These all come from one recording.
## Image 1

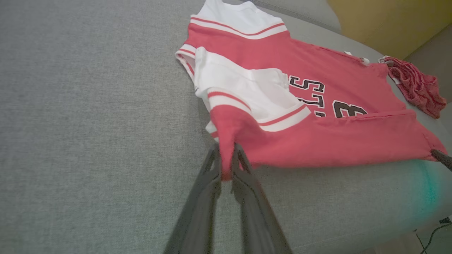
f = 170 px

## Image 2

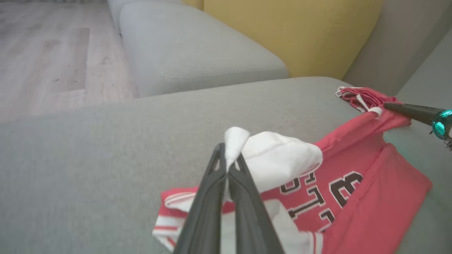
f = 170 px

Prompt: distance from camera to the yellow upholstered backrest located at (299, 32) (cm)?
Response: approximately 68.1 cm

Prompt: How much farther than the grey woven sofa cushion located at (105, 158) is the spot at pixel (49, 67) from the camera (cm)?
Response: approximately 80.3 cm

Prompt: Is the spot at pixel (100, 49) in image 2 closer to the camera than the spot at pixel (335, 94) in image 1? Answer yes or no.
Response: no

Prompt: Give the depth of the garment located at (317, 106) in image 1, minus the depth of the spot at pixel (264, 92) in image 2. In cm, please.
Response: -17.8 cm

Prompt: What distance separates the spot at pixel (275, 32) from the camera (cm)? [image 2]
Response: approximately 78.0 cm

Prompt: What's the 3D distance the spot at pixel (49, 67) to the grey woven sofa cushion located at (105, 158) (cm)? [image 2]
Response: approximately 132.8 cm

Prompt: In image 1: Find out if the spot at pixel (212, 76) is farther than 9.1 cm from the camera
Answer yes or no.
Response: yes

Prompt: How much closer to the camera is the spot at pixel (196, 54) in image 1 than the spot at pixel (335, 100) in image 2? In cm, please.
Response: 24.7 cm

